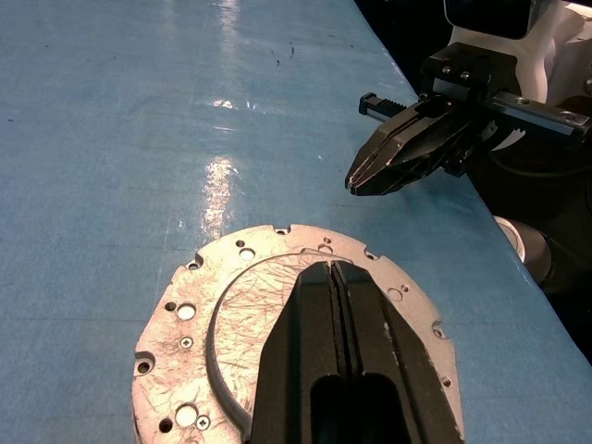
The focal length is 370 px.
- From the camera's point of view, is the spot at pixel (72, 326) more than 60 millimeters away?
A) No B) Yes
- B
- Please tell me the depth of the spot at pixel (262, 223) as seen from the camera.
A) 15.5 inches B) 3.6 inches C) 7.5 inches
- C
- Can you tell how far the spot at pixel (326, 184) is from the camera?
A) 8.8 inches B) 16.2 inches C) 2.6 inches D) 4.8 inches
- A
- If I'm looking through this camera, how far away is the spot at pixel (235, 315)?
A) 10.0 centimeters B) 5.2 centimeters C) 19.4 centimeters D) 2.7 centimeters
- A
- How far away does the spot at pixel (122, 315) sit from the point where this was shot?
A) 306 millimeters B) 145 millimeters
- B
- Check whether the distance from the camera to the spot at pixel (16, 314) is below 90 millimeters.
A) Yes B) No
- B
